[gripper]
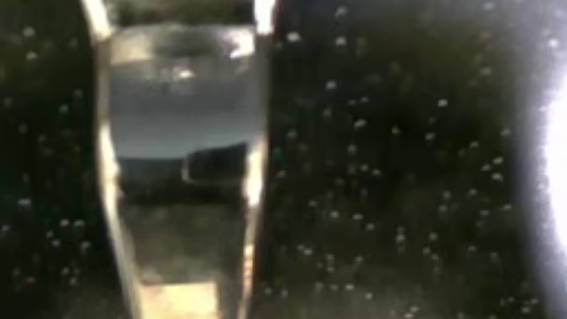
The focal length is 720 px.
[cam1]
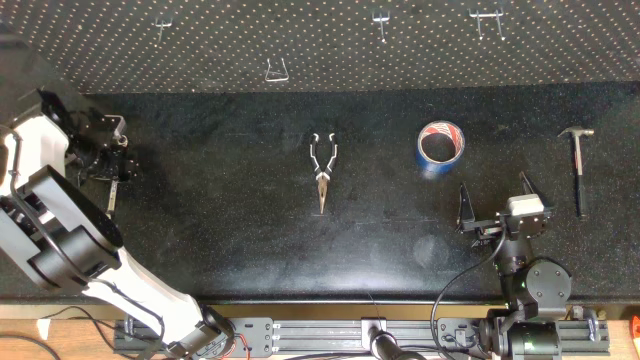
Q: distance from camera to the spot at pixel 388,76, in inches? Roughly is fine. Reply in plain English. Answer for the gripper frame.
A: Roughly 3 inches from the viewpoint.
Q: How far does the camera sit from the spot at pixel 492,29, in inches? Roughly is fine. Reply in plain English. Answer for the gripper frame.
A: It's about 3 inches away.
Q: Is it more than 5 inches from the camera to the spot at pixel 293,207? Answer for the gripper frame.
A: no
